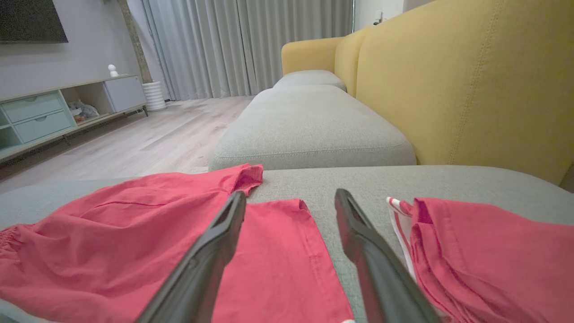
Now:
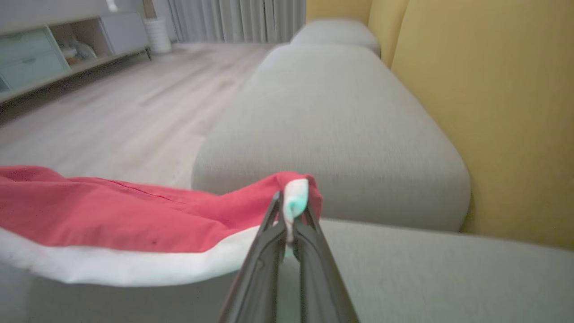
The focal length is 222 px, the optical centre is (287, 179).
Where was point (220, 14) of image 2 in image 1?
[208, 75]
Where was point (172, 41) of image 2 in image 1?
[166, 100]
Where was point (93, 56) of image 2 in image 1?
[95, 114]
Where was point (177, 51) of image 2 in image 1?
[171, 107]
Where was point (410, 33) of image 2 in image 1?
[364, 70]
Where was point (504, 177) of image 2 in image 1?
[431, 138]
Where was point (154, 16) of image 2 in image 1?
[150, 79]
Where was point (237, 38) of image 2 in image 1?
[224, 94]
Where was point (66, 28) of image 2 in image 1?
[73, 93]
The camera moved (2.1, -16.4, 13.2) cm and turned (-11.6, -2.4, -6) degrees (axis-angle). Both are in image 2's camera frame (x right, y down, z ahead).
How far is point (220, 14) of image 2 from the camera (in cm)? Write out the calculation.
Same point in image 1: (208, 75)
Lens distortion: small
Corrected for the turn = (208, 75) rotated by (11.6, 2.4, 6) degrees = (224, 7)
Parallax in y = 7 − 14 = -7 px, too small to triangulate
Depth ≈ 295.5 cm
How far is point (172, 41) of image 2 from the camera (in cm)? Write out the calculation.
Same point in image 1: (166, 100)
Lens distortion: small
Corrected for the turn = (166, 100) rotated by (11.6, 2.4, 6) degrees = (178, 34)
Parallax in y = 34 − 41 = -7 px, too small to triangulate
Depth ≈ 315.6 cm
